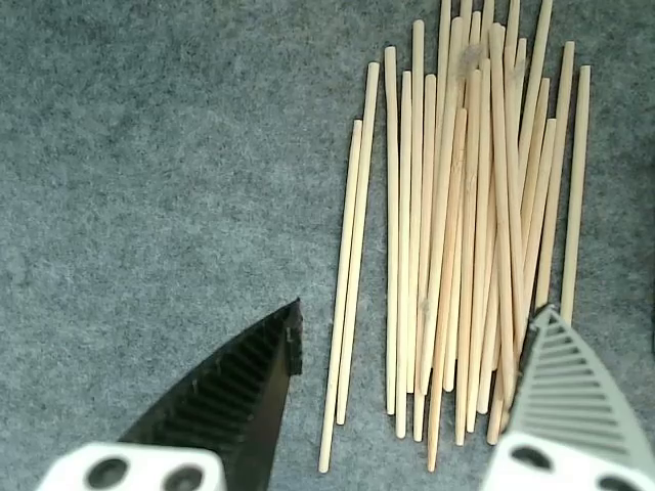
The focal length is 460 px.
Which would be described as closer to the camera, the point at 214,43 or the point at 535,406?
the point at 535,406

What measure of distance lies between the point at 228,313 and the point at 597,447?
200 millimetres

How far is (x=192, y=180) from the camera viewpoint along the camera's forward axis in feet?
0.788

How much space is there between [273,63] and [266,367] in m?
0.168

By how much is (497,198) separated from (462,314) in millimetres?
62

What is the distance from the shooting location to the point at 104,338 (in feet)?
0.848

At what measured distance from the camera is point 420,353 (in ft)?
0.814

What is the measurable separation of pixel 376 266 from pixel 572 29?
0.148 metres

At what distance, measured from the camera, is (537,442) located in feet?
0.252

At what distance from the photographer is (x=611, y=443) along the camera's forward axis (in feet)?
0.255

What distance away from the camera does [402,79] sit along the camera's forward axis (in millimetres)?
229

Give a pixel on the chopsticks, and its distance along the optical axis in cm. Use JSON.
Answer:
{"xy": [461, 224], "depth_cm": 23.8}

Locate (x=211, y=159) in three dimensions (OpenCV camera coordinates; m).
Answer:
(-0.055, -0.041, 0.238)

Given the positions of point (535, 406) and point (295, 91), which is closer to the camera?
point (535, 406)

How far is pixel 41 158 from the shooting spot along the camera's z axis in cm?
24.2

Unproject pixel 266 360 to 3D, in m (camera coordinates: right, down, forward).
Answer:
(-0.012, 0.028, 0.109)

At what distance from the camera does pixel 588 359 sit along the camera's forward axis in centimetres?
10.0
